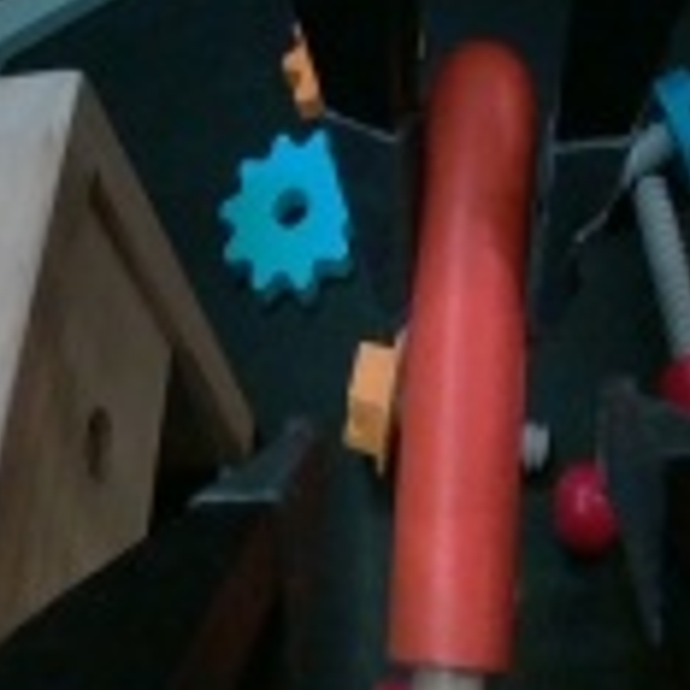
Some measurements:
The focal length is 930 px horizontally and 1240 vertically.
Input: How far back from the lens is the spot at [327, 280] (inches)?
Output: 11 in
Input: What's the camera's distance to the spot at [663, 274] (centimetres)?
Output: 24 cm
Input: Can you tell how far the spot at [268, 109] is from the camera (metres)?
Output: 0.31 m
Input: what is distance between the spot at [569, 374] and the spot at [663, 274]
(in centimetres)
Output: 3 cm
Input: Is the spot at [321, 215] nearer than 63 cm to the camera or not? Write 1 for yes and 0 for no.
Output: 1
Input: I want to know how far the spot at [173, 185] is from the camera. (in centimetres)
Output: 31 cm
